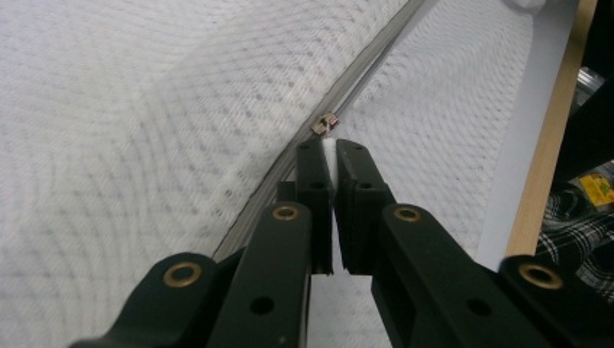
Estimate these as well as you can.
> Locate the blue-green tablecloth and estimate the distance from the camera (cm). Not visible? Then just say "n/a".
n/a
> Would you say point 561,115 sits under 50 centimeters away from the camera? Answer yes or no.
Yes
> Which object, the zipper seen at 377,61 or point 200,192, has more distance to the camera? Not visible? Then just say "n/a".
zipper seen at 377,61
